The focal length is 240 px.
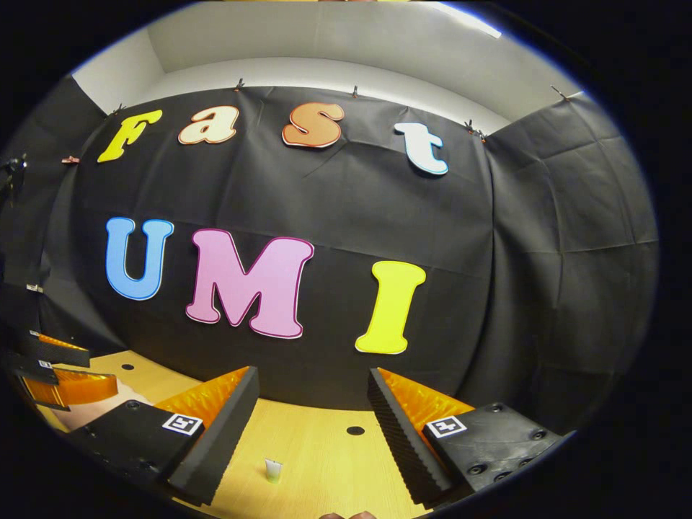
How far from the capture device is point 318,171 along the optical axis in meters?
0.661

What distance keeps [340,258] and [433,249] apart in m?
0.288

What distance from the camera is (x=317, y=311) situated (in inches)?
24.21

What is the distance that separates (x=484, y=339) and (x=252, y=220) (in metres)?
0.868

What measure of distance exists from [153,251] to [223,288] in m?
0.302

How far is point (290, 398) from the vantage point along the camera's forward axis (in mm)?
621

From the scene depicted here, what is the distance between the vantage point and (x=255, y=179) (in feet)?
2.045

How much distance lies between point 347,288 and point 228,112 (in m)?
0.875

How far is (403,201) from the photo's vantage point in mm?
678

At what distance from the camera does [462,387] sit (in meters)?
0.636

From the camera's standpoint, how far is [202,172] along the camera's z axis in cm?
60.7

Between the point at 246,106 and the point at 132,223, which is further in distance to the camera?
the point at 246,106

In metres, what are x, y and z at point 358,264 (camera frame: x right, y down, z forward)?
(0.035, 0.015, 0.638)

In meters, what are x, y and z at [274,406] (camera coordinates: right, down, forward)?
(-0.227, 0.575, 0.613)

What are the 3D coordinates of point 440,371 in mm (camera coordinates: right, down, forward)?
(330, 413, 638)

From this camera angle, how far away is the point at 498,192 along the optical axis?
2.392ft

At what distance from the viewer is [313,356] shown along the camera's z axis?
610 millimetres

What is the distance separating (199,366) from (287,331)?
375 mm

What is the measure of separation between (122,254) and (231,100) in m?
0.818
